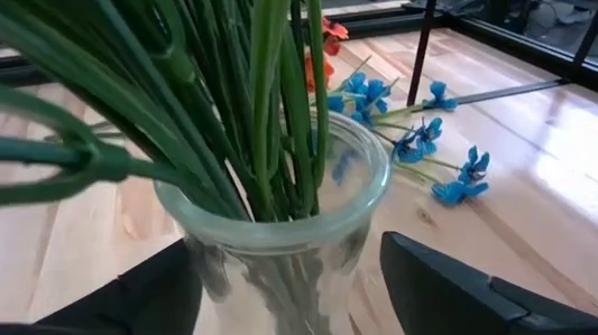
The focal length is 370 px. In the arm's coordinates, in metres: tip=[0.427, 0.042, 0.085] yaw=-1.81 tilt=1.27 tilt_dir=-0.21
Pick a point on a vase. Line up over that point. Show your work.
Vase: pixel (290, 305)
Where the gripper would land: (302, 250)
Gap right in the image ≈ -0.005 m
Gap up in the image ≈ -0.004 m
Image right, in the arm's axes = (cos(yaw), sin(yaw)) = (cos(-1.81), sin(-1.81)) = (-0.237, -0.972)
Image up, in the arm's axes = (-sin(yaw), cos(yaw)) = (0.972, -0.237)
Move = gap right × image right + gap up × image up = -0.005 × (-0.237, -0.972) + (-0.004) × (0.972, -0.237) = (-0.003, 0.006) m
Target = tip + move = (0.427, 0.042) + (-0.003, 0.006) = (0.424, 0.048) m
Distance to move = √((-0.003)² + 0.006²) = 0.007 m
Already lined up (within 0.02 m)? 0.007 < 0.02, so yes
